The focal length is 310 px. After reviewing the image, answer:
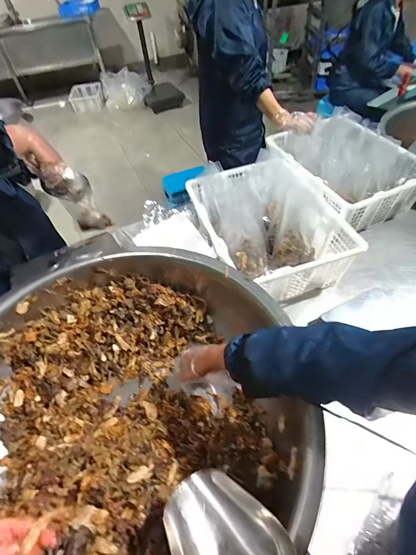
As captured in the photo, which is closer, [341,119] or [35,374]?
[35,374]

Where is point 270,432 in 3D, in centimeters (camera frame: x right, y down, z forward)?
(12.6, 31.5, 62.7)

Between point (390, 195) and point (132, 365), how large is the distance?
902 mm

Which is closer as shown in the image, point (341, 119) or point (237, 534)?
point (237, 534)

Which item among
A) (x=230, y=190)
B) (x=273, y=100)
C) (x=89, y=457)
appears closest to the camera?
(x=89, y=457)

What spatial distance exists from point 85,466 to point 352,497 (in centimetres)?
49.9

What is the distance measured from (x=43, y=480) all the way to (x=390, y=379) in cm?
60.4

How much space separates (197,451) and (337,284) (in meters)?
0.60

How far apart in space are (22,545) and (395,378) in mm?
458

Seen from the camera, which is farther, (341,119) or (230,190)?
(341,119)

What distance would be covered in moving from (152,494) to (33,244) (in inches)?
34.08

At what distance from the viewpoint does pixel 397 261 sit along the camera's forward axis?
3.203ft

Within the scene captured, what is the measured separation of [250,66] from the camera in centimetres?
127.1

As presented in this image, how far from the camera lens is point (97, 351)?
76.9 cm

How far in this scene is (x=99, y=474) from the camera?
20.78 inches

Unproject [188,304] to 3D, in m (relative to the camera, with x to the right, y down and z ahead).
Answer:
(-0.049, 0.069, 0.797)

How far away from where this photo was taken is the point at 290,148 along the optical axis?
1.26 m

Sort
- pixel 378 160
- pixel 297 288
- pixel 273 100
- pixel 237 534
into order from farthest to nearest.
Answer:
pixel 273 100 → pixel 378 160 → pixel 297 288 → pixel 237 534

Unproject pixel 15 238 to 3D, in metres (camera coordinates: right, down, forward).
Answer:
(-0.613, -0.124, 0.983)

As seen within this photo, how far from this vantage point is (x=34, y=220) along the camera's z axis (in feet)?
3.31

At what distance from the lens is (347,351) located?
36.6 cm

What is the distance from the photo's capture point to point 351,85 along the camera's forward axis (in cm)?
236.1

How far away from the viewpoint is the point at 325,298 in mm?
921
